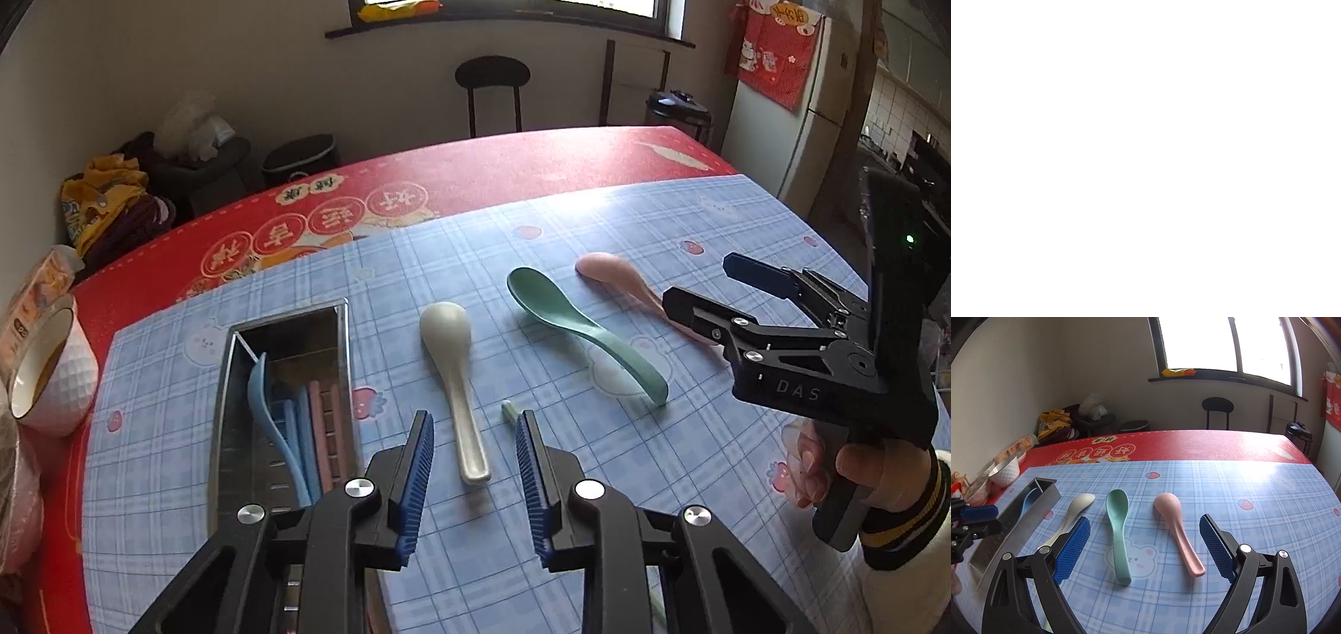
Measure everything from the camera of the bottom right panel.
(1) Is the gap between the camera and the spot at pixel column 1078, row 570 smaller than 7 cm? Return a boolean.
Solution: False
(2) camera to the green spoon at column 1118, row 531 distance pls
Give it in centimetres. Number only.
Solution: 18.0
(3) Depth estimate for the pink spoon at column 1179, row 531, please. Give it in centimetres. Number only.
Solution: 17.8
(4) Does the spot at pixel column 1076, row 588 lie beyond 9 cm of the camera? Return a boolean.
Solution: True
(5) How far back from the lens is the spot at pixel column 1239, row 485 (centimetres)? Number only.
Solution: 23.3
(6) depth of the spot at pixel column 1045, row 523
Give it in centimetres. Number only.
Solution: 22.7
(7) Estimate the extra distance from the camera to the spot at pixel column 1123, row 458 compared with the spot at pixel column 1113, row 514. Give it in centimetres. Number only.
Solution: 16.2
